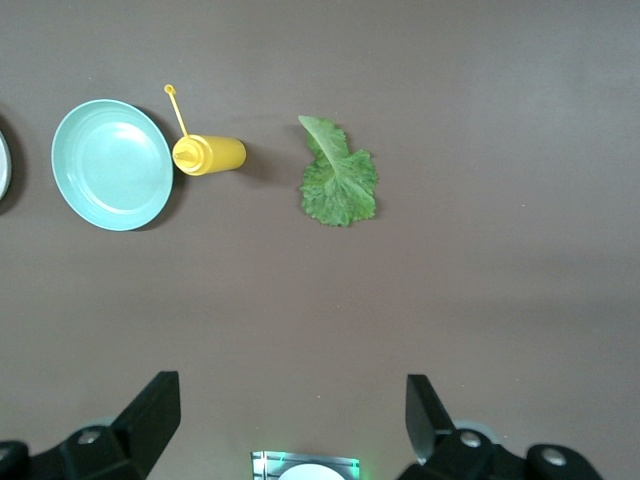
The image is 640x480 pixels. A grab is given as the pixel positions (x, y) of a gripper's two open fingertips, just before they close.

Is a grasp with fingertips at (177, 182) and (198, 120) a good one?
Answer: Yes

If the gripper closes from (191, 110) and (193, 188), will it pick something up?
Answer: Yes

